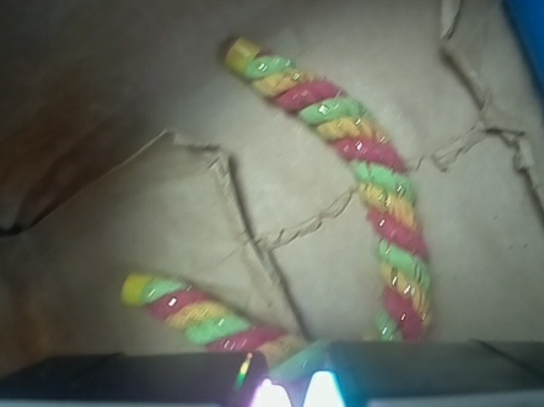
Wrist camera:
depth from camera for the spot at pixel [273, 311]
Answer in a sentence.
The depth is 15.3 centimetres.
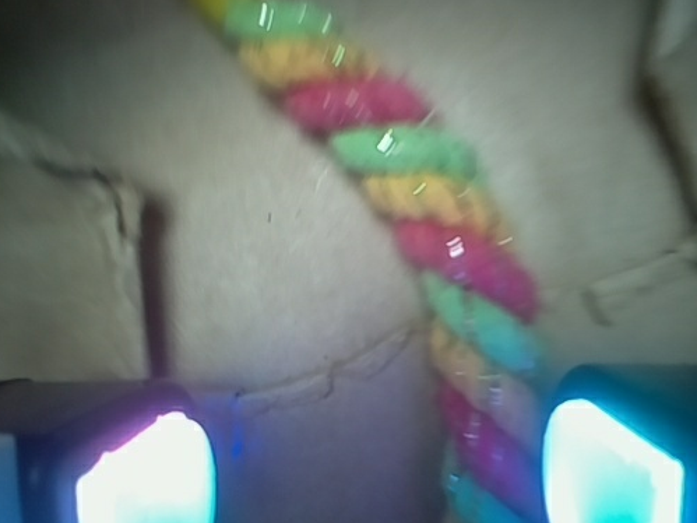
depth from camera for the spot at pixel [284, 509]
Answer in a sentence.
The depth is 7.7 centimetres.
